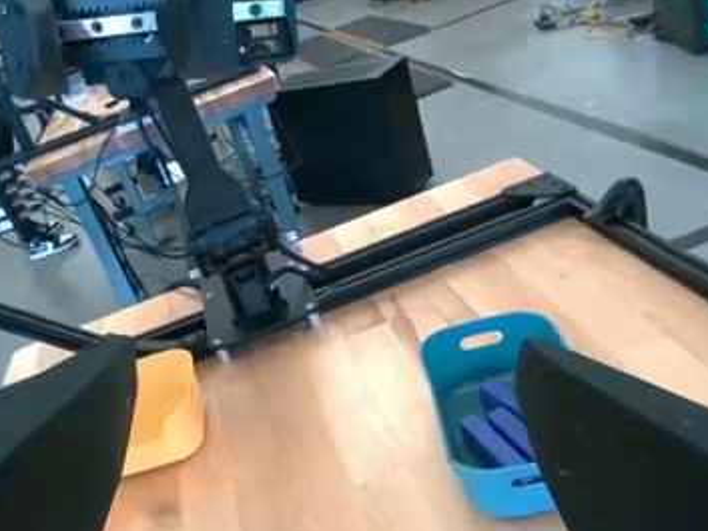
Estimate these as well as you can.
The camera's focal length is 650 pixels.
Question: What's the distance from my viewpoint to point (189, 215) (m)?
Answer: approx. 0.653 m

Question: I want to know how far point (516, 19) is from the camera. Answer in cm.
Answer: approx. 479.9 cm

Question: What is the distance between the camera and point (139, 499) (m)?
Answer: approx. 0.544 m

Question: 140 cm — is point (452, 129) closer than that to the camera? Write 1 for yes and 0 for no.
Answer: 0

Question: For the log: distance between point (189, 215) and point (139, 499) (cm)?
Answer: approx. 27.8 cm

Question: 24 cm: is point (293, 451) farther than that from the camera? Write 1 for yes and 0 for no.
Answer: 1

